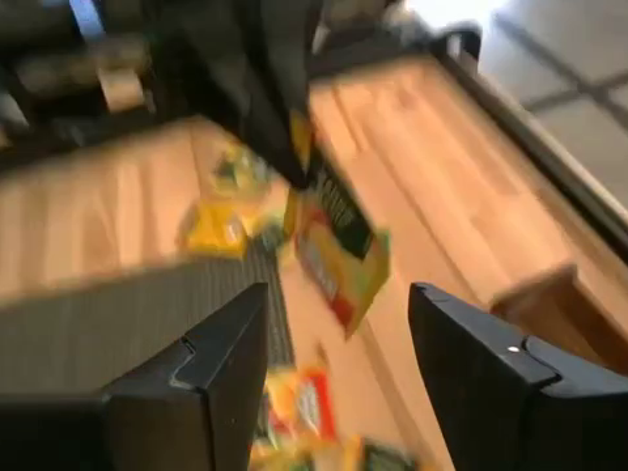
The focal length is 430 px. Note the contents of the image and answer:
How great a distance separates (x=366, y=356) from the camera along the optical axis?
35.6 cm

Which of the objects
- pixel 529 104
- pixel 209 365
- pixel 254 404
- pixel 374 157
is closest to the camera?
pixel 209 365

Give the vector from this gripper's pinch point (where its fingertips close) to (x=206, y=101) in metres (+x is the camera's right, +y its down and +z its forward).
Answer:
(-0.055, -0.075, 0.072)

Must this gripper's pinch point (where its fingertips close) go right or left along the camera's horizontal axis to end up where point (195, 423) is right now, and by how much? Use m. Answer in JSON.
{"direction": "left", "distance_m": 0.024}

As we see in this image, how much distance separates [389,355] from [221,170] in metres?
0.29

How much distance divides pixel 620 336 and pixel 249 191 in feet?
1.19

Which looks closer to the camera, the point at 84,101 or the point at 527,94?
the point at 84,101

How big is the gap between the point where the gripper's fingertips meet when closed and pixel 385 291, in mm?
288

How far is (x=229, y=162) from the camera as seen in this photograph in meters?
0.52

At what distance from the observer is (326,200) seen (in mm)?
162

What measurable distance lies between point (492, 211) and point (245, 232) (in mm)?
253

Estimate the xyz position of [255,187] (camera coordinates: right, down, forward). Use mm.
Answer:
(-67, -55, 486)

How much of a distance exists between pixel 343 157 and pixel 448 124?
5.25 inches

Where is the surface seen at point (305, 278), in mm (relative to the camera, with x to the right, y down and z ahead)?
(-8, 40, 408)

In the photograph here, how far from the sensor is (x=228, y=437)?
0.227 feet

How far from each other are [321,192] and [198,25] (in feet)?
0.26

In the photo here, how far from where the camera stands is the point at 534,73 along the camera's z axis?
1.86 meters

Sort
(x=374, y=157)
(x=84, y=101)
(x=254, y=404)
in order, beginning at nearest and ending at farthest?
(x=254, y=404)
(x=84, y=101)
(x=374, y=157)

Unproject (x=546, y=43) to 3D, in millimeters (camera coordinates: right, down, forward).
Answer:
(1089, -900, 1986)

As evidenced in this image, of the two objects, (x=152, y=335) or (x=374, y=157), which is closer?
(x=152, y=335)

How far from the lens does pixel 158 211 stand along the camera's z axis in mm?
485

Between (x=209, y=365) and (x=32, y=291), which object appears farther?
(x=32, y=291)

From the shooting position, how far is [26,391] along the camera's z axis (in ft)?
1.22

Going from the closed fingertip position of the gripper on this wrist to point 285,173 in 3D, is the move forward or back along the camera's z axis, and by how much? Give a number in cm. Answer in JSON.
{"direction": "forward", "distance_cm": 5.9}

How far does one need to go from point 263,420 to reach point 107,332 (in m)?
0.18

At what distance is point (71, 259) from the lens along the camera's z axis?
458mm

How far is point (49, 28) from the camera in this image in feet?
0.48
